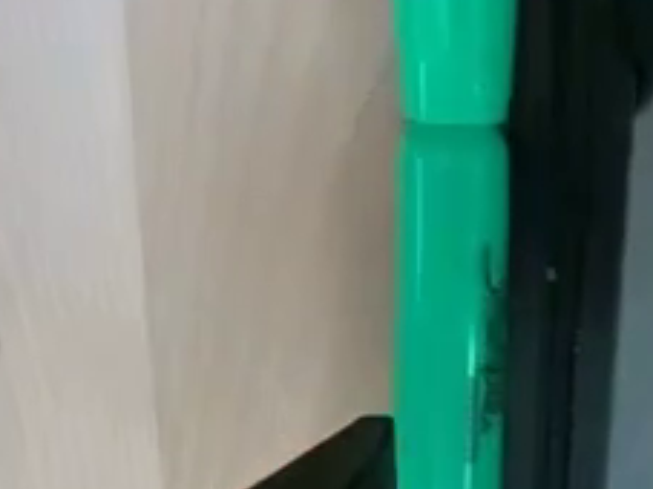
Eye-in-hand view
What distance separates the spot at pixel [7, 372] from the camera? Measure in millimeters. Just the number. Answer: 165
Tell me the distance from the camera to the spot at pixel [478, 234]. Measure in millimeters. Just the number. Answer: 135
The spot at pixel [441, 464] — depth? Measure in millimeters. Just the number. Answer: 143
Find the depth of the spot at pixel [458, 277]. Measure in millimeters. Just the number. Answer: 136
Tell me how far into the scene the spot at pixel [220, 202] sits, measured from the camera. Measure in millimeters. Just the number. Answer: 152
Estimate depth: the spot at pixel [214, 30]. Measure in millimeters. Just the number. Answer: 146
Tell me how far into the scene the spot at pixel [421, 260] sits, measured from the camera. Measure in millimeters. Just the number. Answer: 137
